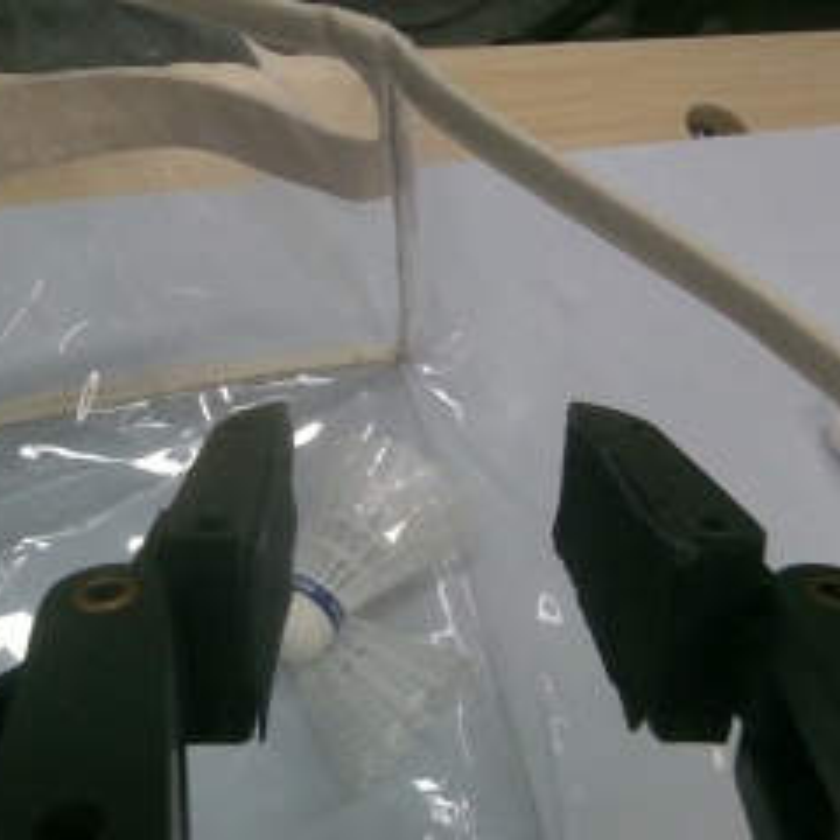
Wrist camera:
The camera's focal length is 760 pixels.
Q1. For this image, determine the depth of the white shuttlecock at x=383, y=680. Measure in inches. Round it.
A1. ~12 inches

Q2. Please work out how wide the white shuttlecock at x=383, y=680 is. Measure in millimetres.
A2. ~52 millimetres

